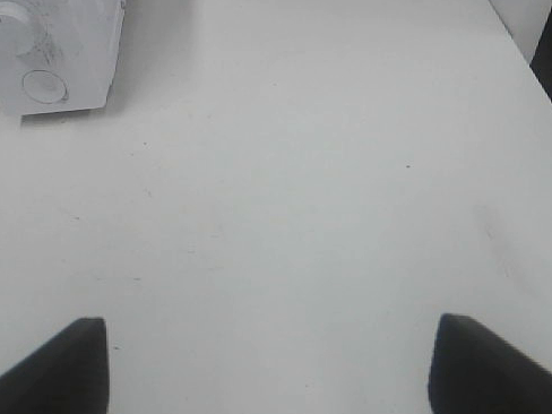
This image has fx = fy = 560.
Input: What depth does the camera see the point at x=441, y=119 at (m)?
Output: Around 0.508 m.
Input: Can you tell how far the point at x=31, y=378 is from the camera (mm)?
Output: That's 89 mm.
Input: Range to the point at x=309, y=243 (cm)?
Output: Looks like 42.7 cm.
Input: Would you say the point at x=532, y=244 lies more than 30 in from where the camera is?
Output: No
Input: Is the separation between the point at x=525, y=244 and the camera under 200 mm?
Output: No
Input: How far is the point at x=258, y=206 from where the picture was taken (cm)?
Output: Approximately 45.3 cm.
